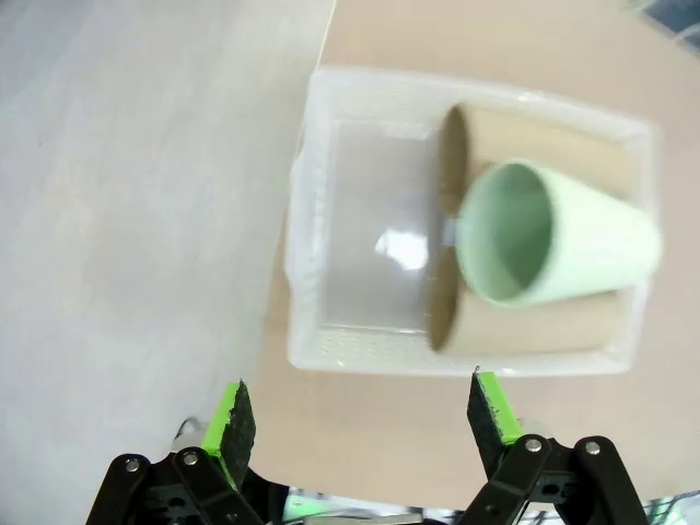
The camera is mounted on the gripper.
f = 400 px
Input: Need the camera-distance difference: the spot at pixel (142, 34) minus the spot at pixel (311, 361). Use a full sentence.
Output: The range offset of the spot at pixel (142, 34) beyond the spot at pixel (311, 361) is 0.833 meters.
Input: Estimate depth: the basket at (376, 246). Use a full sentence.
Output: The distance between the lens and the basket at (376, 246) is 0.342 meters.
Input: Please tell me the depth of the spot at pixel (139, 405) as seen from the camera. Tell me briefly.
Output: The spot at pixel (139, 405) sits 1.252 meters from the camera.
